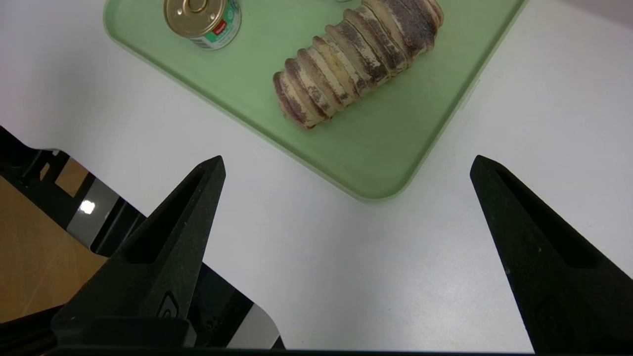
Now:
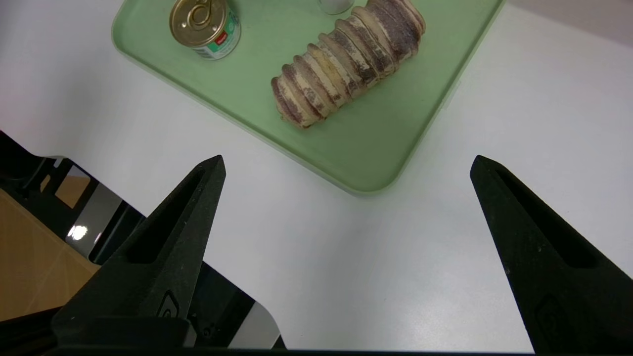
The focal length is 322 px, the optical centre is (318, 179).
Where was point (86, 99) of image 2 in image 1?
[80, 89]
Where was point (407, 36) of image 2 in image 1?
[423, 30]
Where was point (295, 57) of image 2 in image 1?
[300, 51]
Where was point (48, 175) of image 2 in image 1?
[47, 163]
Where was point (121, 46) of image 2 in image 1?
[115, 33]
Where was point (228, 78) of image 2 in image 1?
[228, 70]
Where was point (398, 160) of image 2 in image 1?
[408, 165]
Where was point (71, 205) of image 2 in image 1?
[72, 194]
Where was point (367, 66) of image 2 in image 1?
[377, 63]
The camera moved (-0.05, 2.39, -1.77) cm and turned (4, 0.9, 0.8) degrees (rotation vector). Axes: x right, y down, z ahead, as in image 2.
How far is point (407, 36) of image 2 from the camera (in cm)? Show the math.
In image 1: (423, 30)
Lens distortion: small
Corrected for the turn = (423, 30) rotated by (-4, -0.9, -0.8) degrees = (413, 56)
Shift in y = 56 - 36 = 20 px
Pixels from centre = 56 - 179 = -123 px
Depth = (focal length * move down - pixels from centre * move ahead) / shift = (322 * 2.39 - (-123) * (-1.77)) / 20 = (769.58 - 217.71) / 20 = 551.87 / 20 = 27.6 cm
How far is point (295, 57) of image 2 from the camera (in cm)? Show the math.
In image 1: (300, 51)
Lens distortion: small
Corrected for the turn = (300, 51) rotated by (-4, -0.9, -0.8) degrees = (294, 77)
Shift in y = 77 - 57 = 20 px
Pixels from centre = 77 - 179 = -102 px
Depth = (focal length * move down - pixels from centre * move ahead) / shift = (322 * 2.39 - (-102) * (-1.77)) / 20 = (769.58 - 180.54) / 20 = 589.04 / 20 = 29.5 cm
